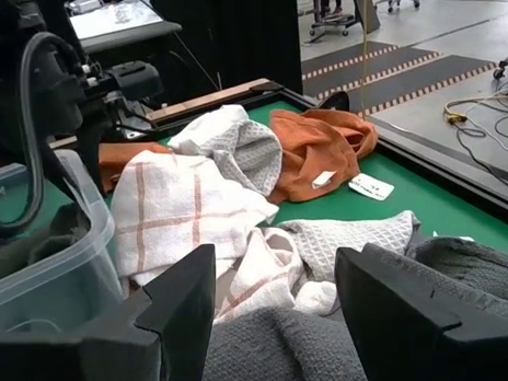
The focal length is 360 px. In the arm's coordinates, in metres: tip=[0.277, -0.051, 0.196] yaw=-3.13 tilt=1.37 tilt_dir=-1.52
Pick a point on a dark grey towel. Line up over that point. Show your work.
Dark grey towel: pixel (281, 350)
Where the gripper would land: (297, 367)
Error right in the image: about -0.006 m
Error up in the image: about 0.017 m
Image right, in the arm's axes = (cos(yaw), sin(yaw)) = (cos(-3.13), sin(-3.13)) = (-1.000, -0.012)
Image up, in the arm's axes = (-sin(yaw), cos(yaw)) = (0.012, -1.000)
Move = error right * image right + error up * image up = -0.006 * (-1.000, -0.012) + 0.017 * (0.012, -1.000) = (0.006, -0.017) m
Goal = tip + move = (0.277, -0.051) + (0.006, -0.017) = (0.283, -0.068) m
Distance to move = sqrt(0.006^2 + (-0.017)^2) = 0.018 m
Lined up before the move (within 0.02 m)? 0.018 < 0.02, so yes
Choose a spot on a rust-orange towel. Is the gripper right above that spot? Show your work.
Rust-orange towel: pixel (328, 137)
Where the gripper would land: (297, 367)
Error right in the image: about 0.081 m
Error up in the image: about 0.370 m
Image right, in the arm's axes = (cos(yaw), sin(yaw)) = (cos(-3.13), sin(-3.13)) = (-1.000, -0.012)
Image up, in the arm's axes = (-sin(yaw), cos(yaw)) = (0.012, -1.000)
Move = error right * image right + error up * image up = 0.081 * (-1.000, -0.012) + 0.370 * (0.012, -1.000) = (-0.077, -0.371) m
Goal = tip + move = (0.277, -0.051) + (-0.077, -0.371) = (0.200, -0.422) m
Distance to move = sqrt((-0.077)^2 + (-0.371)^2) = 0.379 m
Lined up (within 0.02 m)? 0.379 >= 0.02, so no
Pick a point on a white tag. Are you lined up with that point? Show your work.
White tag: pixel (365, 184)
Where the gripper would land: (297, 367)
Error right in the image: about 0.116 m
Error up in the image: about 0.323 m
Image right, in the arm's axes = (cos(yaw), sin(yaw)) = (cos(-3.13), sin(-3.13)) = (-1.000, -0.012)
Image up, in the arm's axes = (-sin(yaw), cos(yaw)) = (0.012, -1.000)
Move = error right * image right + error up * image up = 0.116 * (-1.000, -0.012) + 0.323 * (0.012, -1.000) = (-0.112, -0.324) m
Goal = tip + move = (0.277, -0.051) + (-0.112, -0.324) = (0.165, -0.375) m
Distance to move = sqrt((-0.112)^2 + (-0.324)^2) = 0.343 m
Lined up (within 0.02 m)? 0.343 >= 0.02, so no
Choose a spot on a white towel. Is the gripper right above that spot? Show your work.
White towel: pixel (226, 137)
Where the gripper would land: (297, 367)
Error right in the image: about -0.052 m
Error up in the image: about 0.338 m
Image right, in the arm's axes = (cos(yaw), sin(yaw)) = (cos(-3.13), sin(-3.13)) = (-1.000, -0.012)
Image up, in the arm's axes = (-sin(yaw), cos(yaw)) = (0.012, -1.000)
Move = error right * image right + error up * image up = -0.052 * (-1.000, -0.012) + 0.338 * (0.012, -1.000) = (0.056, -0.337) m
Goal = tip + move = (0.277, -0.051) + (0.056, -0.337) = (0.333, -0.388) m
Distance to move = sqrt(0.056^2 + (-0.337)^2) = 0.342 m
Lined up (within 0.02 m)? 0.342 >= 0.02, so no
